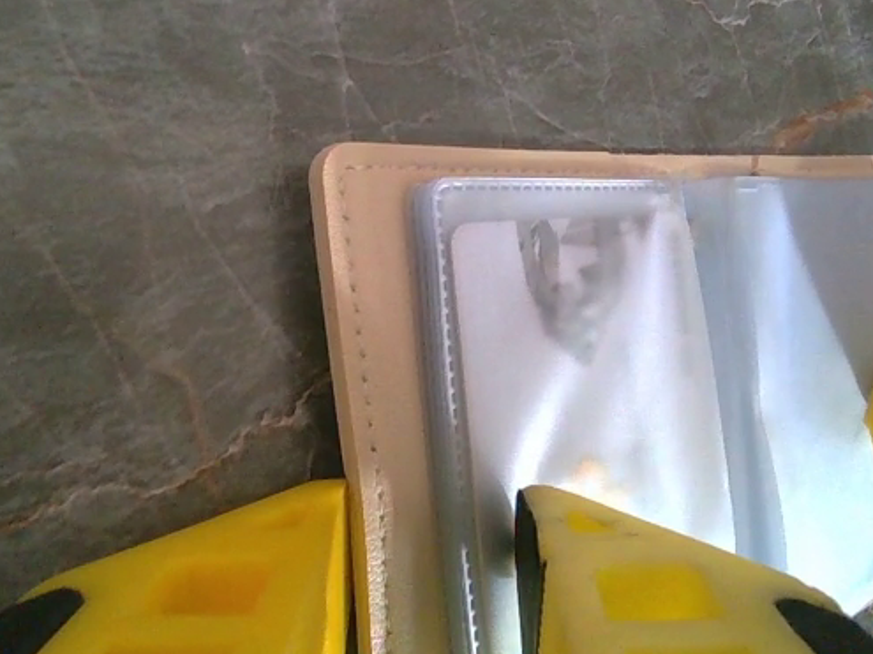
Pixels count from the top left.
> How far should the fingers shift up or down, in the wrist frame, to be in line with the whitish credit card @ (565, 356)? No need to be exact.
Up: 15 mm.
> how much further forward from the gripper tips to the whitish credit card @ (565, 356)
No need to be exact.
19 mm.
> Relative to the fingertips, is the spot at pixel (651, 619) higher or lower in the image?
Lower.
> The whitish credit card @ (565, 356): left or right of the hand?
Right.
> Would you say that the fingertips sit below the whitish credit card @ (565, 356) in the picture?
Yes.
